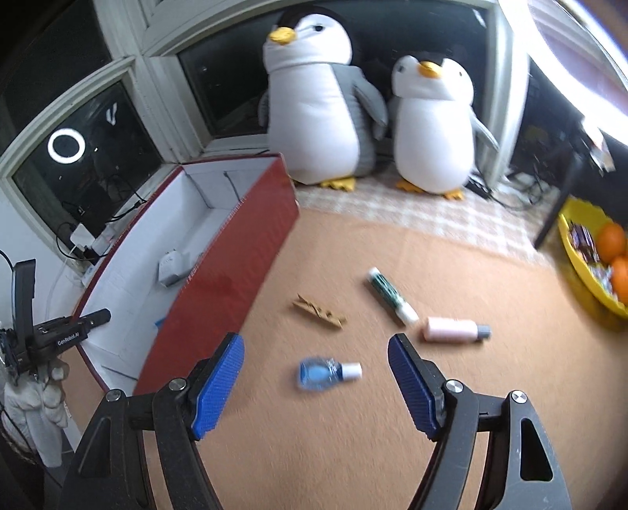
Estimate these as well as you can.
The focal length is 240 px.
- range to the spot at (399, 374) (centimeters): 9
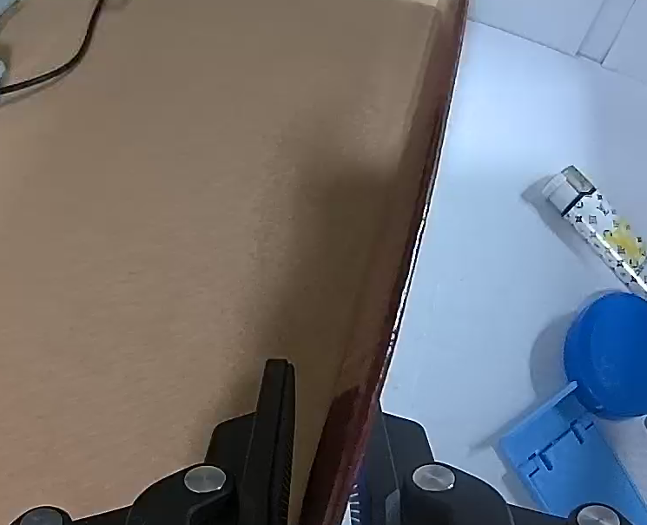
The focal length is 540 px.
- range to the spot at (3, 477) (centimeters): 15
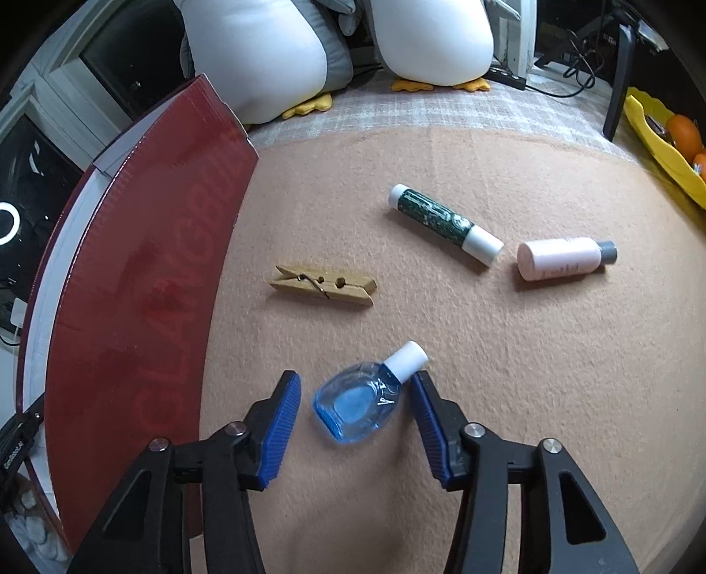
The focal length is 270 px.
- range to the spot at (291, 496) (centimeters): 12
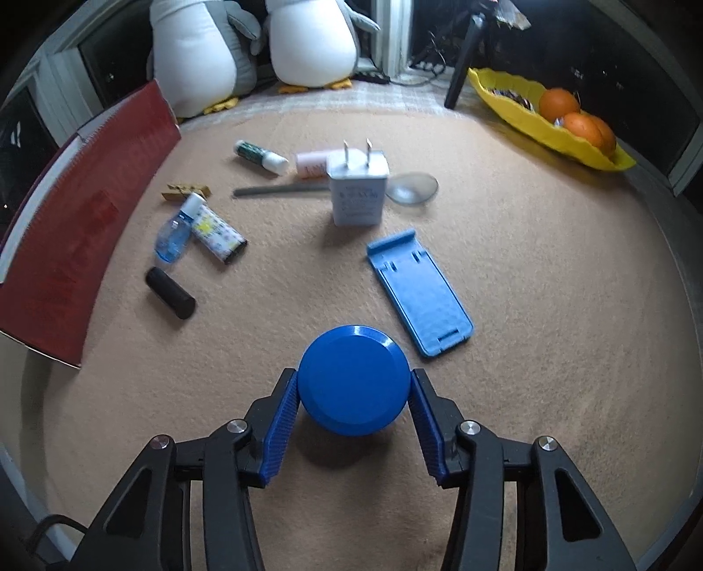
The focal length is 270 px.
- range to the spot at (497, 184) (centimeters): 20
